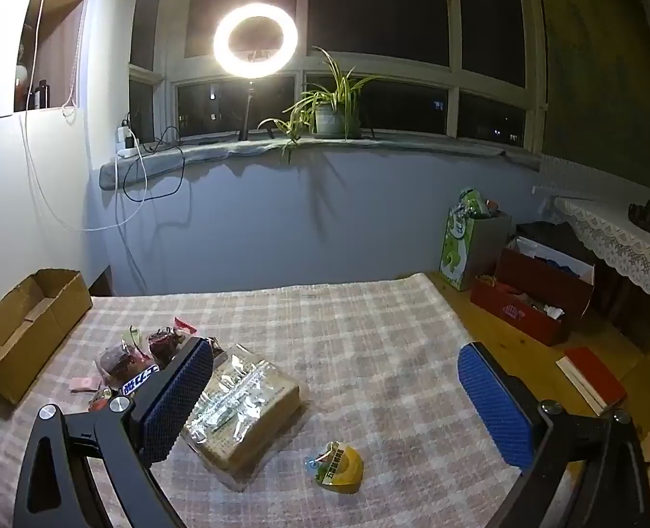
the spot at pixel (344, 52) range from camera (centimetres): 126.7
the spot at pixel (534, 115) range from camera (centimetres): 148.6
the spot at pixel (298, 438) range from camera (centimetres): 22.9
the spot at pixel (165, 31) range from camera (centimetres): 99.8
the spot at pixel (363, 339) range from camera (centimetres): 35.1
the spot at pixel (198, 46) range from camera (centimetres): 111.6
